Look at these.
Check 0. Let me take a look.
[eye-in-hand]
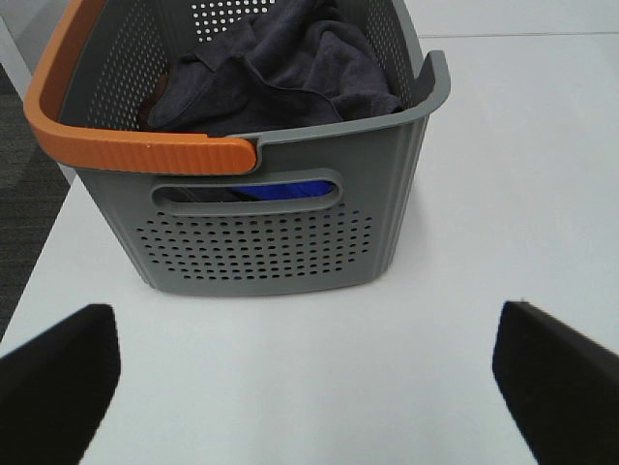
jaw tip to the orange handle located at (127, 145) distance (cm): 18.7
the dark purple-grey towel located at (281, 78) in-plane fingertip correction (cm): left 2.1 and up 2.4
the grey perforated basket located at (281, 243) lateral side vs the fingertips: left
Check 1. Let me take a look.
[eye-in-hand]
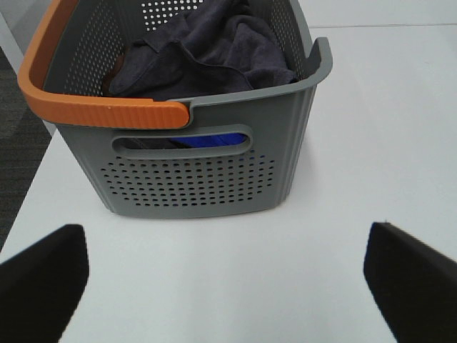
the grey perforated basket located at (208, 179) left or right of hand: left
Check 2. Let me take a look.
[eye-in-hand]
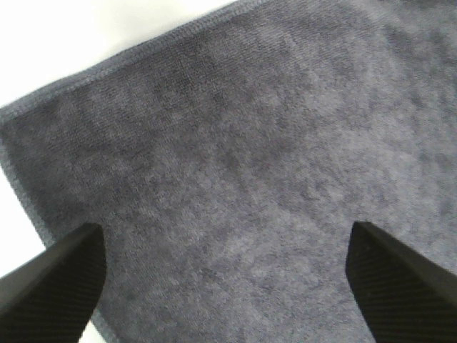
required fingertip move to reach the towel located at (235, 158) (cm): right 0.6, up 0.1 and forward 8.4
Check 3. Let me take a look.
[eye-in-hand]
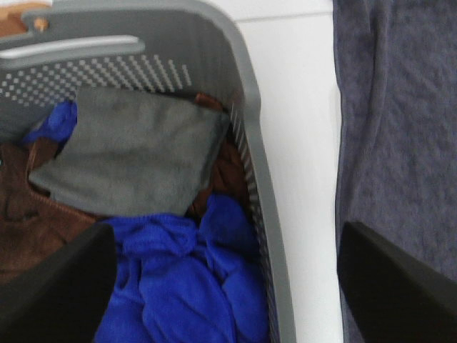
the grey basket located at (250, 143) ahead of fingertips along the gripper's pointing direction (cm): 12.9
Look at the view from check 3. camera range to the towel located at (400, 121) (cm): 41.1
